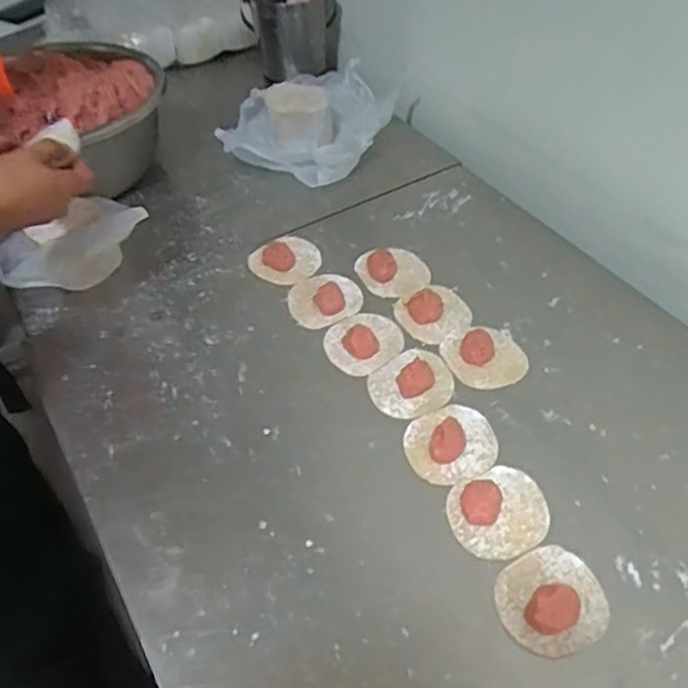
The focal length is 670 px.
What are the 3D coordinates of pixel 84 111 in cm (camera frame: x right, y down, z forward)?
(-33.9, -30.4, 87.7)

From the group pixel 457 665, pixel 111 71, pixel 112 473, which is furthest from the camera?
pixel 111 71

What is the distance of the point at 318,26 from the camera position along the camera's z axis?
1.018 meters

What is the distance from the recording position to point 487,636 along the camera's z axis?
49.8cm

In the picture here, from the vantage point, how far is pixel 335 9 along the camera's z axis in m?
1.028

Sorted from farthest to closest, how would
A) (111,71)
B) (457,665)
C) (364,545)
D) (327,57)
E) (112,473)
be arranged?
(327,57) → (111,71) → (112,473) → (364,545) → (457,665)

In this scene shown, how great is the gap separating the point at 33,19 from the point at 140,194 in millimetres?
564

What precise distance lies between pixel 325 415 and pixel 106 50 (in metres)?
0.639

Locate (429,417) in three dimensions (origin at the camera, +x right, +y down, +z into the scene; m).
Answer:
(0.081, 0.070, 0.637)

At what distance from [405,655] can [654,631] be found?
0.185 m

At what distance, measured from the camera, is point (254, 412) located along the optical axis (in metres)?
0.646

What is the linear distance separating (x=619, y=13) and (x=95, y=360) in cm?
77.7

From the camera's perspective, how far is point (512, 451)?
2.006 ft

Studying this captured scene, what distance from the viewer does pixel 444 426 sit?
0.609m

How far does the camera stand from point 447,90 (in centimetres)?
98.4

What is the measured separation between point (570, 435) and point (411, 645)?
24.6 centimetres

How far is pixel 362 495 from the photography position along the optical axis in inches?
23.08

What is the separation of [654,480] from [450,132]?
614mm

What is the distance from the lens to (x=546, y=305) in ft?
2.398

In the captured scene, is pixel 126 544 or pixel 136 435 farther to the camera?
pixel 136 435

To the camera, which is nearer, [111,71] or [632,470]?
[632,470]

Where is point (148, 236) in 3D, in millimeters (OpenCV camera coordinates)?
(-246, -136, 845)
